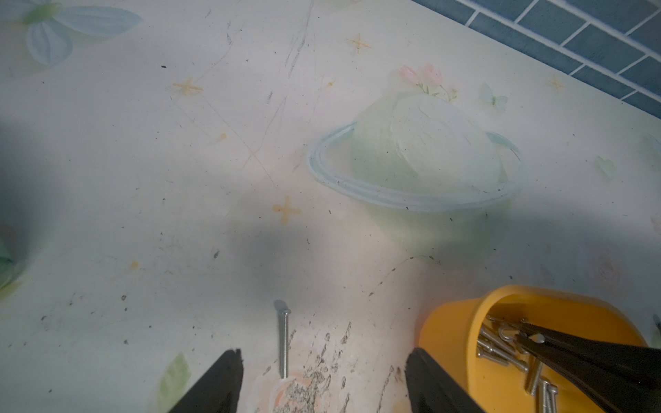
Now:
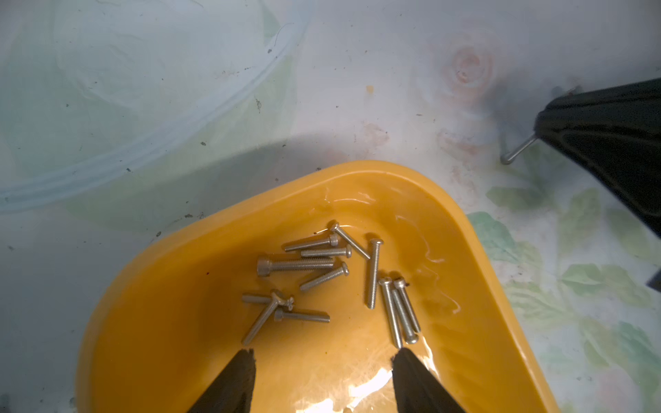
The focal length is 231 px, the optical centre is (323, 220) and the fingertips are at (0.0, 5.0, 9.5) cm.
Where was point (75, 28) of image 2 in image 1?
[404, 115]
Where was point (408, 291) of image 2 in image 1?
[556, 398]
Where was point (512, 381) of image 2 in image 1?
out of view
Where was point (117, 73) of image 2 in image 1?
[417, 151]
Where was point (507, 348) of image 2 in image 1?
out of view
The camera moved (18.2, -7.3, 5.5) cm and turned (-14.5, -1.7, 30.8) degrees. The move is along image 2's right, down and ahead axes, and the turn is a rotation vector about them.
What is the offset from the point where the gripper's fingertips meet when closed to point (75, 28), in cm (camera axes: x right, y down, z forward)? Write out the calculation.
In image 1: (404, 115)
Lens distortion: small
Without the rotation = (404, 115) rotated by (14.5, 1.7, -30.8) degrees = (332, -2)
Shift in x = 332 - 75 = 257 px
Pixels from centre = 332 - 323 = 9 px
Depth = (focal length * move right - pixels from centre * move ahead) / shift = (231 * 18.2 - 9 * 5.5) / 257 = (4204.2 - 49.5) / 257 = 4154.7 / 257 = 16.2 cm
Right of the camera ~ -17.2 cm
Down from the camera ~ -12.7 cm
Offset = (right, down, depth) - fingertips = (-17.2, -12.7, 16.2) - (0.0, 5.0, 9.5) = (-17.2, -17.7, 6.7) cm
Would the fingertips close on that exact spot? no
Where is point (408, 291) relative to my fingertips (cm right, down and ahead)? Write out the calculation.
In image 1: (556, 398)
Lens distortion: small
Without the rotation = (556, 398) rotated by (14.5, 1.7, -30.8) degrees = (591, 195)
Shift in x = 591 - 408 = 183 px
Pixels from centre = 591 - 323 = 268 px
Depth = (focal length * move right - pixels from centre * move ahead) / shift = (231 * 18.2 - 268 * 5.5) / 183 = (4204.2 - 1474) / 183 = 2730.2 / 183 = 14.9 cm
Right of the camera ~ 5.5 cm
Down from the camera ~ 4.3 cm
Offset = (right, down, depth) - fingertips = (5.5, 4.3, 14.9) - (0.0, 5.0, 9.5) = (5.5, -0.7, 5.4) cm
Would the fingertips close on that exact spot? no
